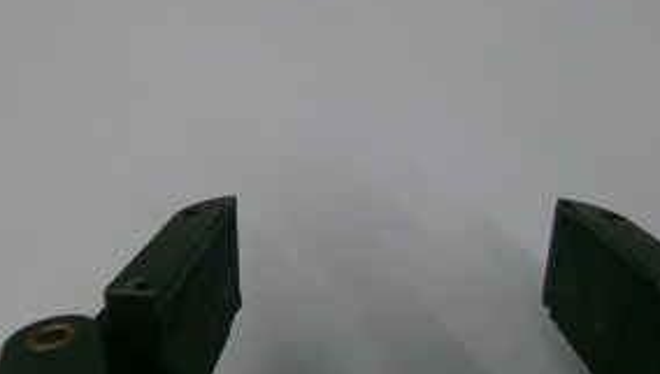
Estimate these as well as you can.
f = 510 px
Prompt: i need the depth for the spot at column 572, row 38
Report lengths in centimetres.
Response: 18.6 centimetres

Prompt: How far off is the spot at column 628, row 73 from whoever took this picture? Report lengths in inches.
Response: 6.9 inches

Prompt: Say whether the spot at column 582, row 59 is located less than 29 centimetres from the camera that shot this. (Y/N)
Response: Y

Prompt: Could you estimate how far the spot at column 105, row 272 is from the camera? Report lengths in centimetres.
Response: 13.3 centimetres

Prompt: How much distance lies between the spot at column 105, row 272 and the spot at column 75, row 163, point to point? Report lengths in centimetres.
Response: 4.0 centimetres

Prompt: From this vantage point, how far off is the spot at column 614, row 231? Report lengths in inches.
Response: 3.2 inches

